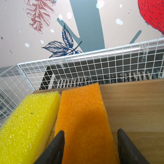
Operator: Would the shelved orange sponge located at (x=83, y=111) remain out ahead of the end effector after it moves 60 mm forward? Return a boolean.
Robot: False
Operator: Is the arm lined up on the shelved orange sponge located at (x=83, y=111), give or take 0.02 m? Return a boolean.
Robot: True
